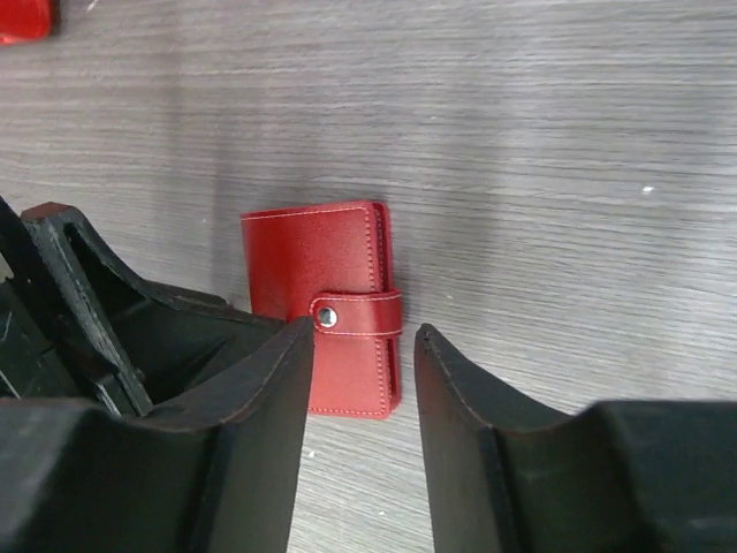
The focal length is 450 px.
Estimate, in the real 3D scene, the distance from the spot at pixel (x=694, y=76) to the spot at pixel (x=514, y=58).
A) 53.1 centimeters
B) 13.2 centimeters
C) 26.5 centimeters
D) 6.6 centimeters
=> D) 6.6 centimeters
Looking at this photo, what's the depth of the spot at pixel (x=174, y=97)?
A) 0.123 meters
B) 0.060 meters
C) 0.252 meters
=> C) 0.252 meters
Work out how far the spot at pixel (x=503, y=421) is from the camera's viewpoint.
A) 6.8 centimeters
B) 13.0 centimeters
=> A) 6.8 centimeters
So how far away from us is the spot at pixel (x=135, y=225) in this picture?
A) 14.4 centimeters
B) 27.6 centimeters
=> B) 27.6 centimeters
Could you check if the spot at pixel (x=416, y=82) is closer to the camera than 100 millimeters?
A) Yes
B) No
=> B) No
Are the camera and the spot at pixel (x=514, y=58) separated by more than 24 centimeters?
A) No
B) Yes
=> A) No
